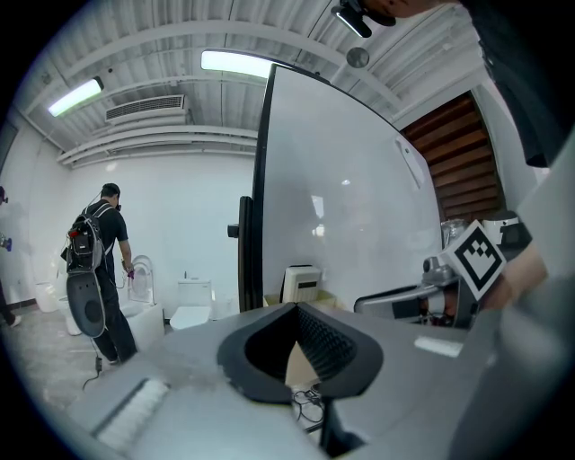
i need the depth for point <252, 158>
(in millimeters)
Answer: ~1869 mm.
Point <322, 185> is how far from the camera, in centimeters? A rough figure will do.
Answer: ~29 cm.
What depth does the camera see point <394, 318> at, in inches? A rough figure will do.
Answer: ~5 in.
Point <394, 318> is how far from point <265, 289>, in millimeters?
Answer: ~193 mm.
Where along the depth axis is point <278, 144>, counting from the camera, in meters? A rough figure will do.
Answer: ~0.26 m.
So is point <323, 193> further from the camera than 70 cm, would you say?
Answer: No.
